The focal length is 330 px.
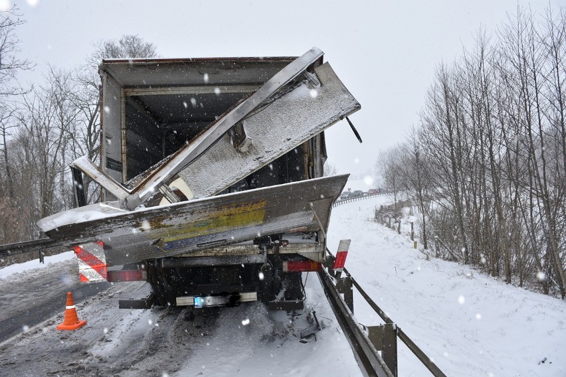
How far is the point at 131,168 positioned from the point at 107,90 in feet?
3.61

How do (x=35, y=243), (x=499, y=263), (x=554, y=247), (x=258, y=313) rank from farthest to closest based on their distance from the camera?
(x=499, y=263) > (x=554, y=247) > (x=258, y=313) > (x=35, y=243)

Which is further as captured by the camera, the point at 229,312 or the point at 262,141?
the point at 229,312

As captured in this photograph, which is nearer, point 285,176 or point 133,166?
point 133,166

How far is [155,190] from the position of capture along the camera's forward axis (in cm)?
268

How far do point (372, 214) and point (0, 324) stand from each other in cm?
3112

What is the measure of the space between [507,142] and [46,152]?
20.6m

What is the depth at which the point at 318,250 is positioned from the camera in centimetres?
371

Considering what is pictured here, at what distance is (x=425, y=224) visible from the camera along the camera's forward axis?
620 inches

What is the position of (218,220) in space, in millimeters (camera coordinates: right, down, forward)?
(-510, 257, 2594)

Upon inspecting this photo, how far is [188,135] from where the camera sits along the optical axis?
19.9 feet

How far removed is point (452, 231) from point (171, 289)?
13126 mm

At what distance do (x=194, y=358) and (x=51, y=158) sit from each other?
20.7 m

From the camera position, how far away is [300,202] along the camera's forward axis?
2.75 m

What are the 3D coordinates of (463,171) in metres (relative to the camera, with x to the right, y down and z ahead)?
(6.77, -0.64, 12.23)

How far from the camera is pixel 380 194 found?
219ft

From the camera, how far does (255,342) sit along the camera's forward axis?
13.8 feet

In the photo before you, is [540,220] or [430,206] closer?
[540,220]

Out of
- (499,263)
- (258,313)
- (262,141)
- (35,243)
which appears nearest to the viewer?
(35,243)

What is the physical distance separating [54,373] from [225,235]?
94.5 inches

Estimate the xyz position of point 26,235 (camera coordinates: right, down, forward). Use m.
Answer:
(-13.82, 2.52, 17.53)

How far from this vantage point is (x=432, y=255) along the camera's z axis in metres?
14.1

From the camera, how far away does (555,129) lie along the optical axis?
8.08 metres
